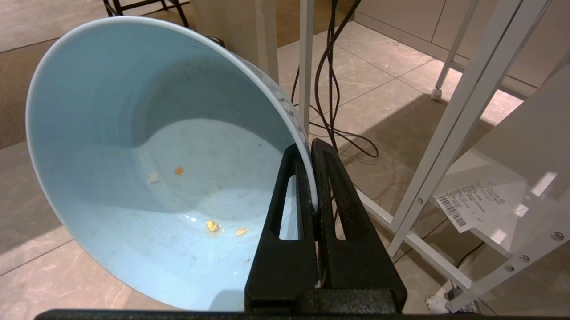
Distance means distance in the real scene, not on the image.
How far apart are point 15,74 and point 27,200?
3.387 ft

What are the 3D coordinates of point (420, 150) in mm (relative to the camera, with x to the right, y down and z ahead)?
(497, -44, 1063)

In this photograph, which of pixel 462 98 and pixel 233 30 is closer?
pixel 462 98

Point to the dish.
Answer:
(133, 146)

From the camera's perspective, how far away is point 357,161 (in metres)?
1.032

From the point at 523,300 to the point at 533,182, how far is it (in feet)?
1.148

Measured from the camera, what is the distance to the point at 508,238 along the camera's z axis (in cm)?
50.8

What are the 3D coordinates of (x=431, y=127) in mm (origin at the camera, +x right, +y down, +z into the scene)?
(580, -138, 1144)

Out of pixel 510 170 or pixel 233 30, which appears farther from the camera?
pixel 233 30

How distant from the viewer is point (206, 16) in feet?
3.599

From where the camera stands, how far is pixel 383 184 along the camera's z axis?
961 mm

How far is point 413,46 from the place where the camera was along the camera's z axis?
5.133ft

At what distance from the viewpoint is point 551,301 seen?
2.378ft

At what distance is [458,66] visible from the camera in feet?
4.561

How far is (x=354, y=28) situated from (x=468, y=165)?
1405mm

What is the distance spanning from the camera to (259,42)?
2.824 feet

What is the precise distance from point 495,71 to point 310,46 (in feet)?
1.191

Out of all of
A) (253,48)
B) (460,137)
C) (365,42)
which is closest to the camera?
(460,137)
